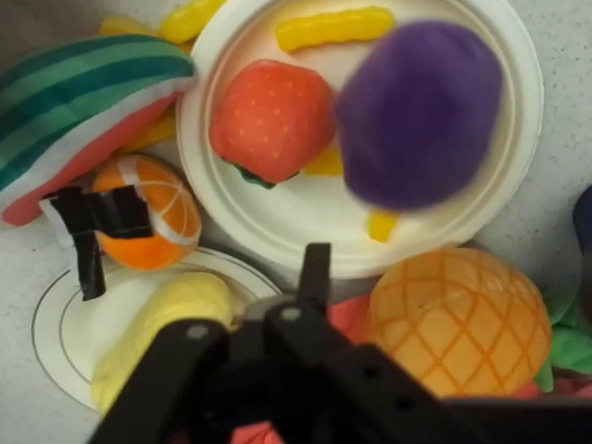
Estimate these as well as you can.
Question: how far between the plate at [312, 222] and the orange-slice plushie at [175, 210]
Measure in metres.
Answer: about 0.080 metres

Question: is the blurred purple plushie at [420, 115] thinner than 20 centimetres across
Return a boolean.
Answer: true

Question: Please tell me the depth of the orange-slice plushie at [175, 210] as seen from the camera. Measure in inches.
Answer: about 10.4 inches

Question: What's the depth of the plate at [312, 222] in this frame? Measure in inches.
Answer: about 12.4 inches

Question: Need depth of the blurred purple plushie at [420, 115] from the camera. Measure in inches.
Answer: about 9.8 inches

